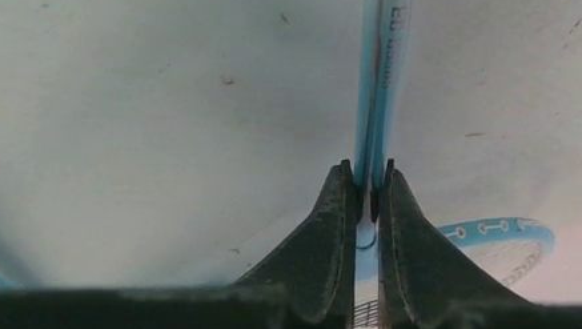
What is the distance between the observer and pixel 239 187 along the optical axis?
6.27 inches

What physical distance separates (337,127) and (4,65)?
0.078 metres

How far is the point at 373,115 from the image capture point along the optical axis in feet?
0.478

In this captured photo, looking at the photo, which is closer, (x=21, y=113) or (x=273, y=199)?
(x=21, y=113)

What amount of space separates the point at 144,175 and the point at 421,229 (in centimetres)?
6.7

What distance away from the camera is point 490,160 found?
21.3cm

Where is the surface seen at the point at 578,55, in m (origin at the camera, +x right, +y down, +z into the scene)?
(0.085, -0.032, 0.157)

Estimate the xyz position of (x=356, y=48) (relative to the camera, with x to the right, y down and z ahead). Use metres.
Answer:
(0.014, -0.024, 0.118)

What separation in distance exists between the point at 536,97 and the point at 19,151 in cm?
14.3

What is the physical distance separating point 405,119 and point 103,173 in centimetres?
7.7

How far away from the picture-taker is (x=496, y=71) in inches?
5.84

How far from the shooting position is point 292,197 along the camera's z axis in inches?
7.07

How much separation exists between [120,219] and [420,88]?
3.21 inches

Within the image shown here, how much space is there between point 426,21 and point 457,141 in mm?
76

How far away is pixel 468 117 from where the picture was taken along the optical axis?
16.9 cm

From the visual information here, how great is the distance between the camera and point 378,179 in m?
0.131

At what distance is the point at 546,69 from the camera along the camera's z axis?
16.0cm

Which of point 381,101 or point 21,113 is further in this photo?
point 381,101

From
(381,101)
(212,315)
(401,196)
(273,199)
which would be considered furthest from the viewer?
(273,199)

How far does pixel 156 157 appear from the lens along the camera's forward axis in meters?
0.131

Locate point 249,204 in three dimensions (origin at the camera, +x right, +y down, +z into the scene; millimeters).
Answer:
(-11, 11, 172)

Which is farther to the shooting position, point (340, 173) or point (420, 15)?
point (340, 173)

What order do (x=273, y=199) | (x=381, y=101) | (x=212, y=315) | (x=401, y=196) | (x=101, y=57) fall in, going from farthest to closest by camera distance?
(x=273, y=199) → (x=381, y=101) → (x=401, y=196) → (x=101, y=57) → (x=212, y=315)
